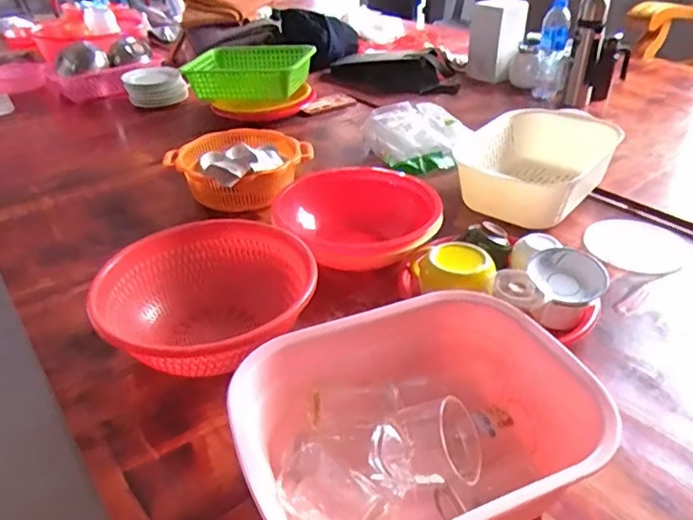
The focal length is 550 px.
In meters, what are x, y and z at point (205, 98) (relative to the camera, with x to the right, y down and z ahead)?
(-0.357, -0.407, 1.391)

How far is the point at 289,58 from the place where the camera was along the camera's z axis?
1.414 metres

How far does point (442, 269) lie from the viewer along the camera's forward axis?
27.21 inches

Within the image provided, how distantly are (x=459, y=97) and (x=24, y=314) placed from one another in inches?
44.95

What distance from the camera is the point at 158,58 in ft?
5.199

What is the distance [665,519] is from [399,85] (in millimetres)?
1252

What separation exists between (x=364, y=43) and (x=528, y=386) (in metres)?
1.605

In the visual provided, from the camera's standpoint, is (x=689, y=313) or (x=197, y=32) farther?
(x=197, y=32)

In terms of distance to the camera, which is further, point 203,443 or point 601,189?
point 601,189

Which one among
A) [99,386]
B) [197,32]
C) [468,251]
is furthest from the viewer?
[197,32]

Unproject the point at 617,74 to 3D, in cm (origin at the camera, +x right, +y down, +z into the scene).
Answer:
(71.1, -48.8, 144.7)

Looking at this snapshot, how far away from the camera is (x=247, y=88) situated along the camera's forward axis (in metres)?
1.342

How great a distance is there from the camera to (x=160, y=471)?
557mm

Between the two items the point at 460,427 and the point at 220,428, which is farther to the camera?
the point at 220,428

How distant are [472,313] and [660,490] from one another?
0.235m

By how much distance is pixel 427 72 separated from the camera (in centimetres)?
151.8

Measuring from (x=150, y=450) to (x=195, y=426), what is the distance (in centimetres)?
5.0

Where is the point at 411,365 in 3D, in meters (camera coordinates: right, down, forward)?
(0.069, 0.112, 0.584)

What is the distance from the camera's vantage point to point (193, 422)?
0.602m

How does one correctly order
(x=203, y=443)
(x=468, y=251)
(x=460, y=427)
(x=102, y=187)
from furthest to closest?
(x=102, y=187), (x=468, y=251), (x=203, y=443), (x=460, y=427)

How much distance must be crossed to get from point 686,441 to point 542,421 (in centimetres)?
16.5

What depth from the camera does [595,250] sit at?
2.847 ft

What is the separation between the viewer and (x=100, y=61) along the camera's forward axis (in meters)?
1.548
